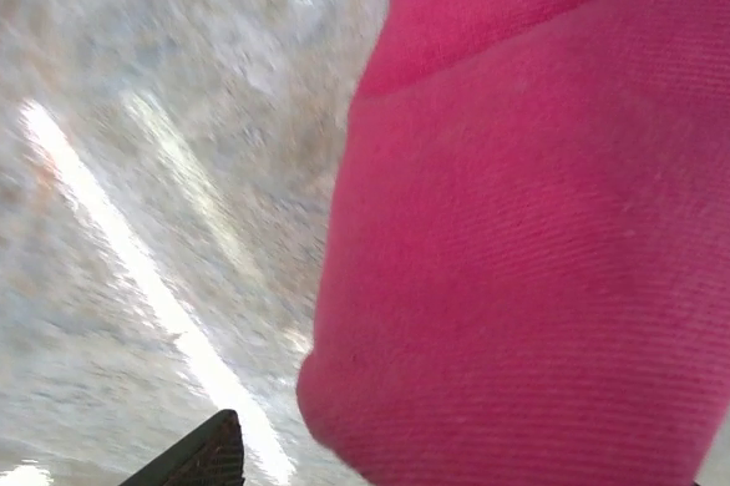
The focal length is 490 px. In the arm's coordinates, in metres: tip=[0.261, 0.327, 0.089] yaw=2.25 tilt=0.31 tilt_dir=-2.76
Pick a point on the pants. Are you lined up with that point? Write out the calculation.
Pants: at (537, 267)
Going straight down, the gripper lands at: (378, 316)
Gap right in the picture ≈ 0.019 m
Gap up in the picture ≈ 0.036 m
Picture right, in the arm's axes = (cos(yaw), sin(yaw)) = (cos(2.25), sin(2.25)) = (-0.628, 0.778)
Picture up, in the arm's axes = (-sin(yaw), cos(yaw)) = (-0.778, -0.628)
Move = gap right * picture right + gap up * picture up = 0.019 * (-0.628, 0.778) + 0.036 * (-0.778, -0.628) = (-0.040, -0.008) m
Target = tip + move = (0.261, 0.327) + (-0.040, -0.008) = (0.221, 0.319) m
Length of the move = sqrt((-0.040)^2 + (-0.008)^2) = 0.041 m
Lined up (within 0.02 m)? 0.041 >= 0.02, so no
